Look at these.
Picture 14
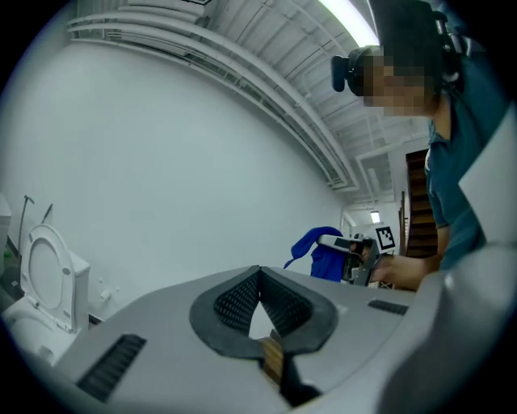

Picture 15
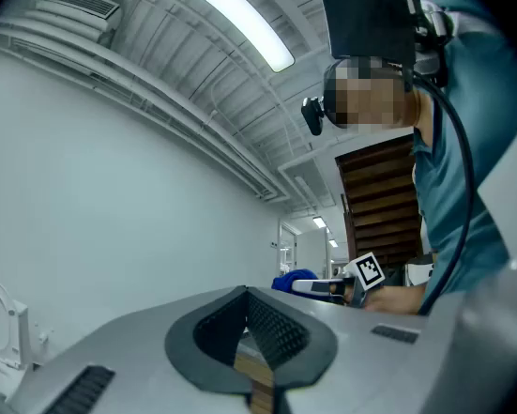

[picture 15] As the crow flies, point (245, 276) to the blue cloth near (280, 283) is 1.8 meters.
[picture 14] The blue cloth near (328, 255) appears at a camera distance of 0.3 meters.
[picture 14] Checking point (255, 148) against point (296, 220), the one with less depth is point (255, 148).
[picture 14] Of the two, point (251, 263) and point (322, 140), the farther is point (322, 140).
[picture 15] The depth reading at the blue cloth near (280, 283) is 0.3 meters.
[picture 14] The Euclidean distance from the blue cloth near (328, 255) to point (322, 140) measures 1.6 meters.
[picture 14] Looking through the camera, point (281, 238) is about 1.3 meters away.
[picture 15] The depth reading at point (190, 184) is 1.5 meters.
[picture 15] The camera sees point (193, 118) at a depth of 1.4 meters.
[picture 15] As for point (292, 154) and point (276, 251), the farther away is point (276, 251).
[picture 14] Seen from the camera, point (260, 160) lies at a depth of 1.3 meters.
